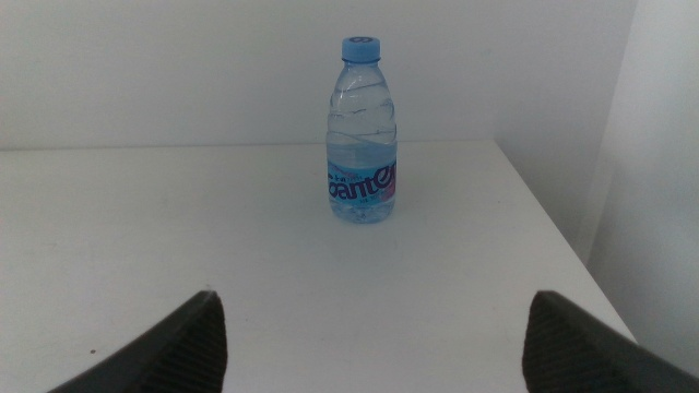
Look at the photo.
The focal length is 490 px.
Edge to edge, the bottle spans 0.06m.
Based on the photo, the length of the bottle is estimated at 0.16m.
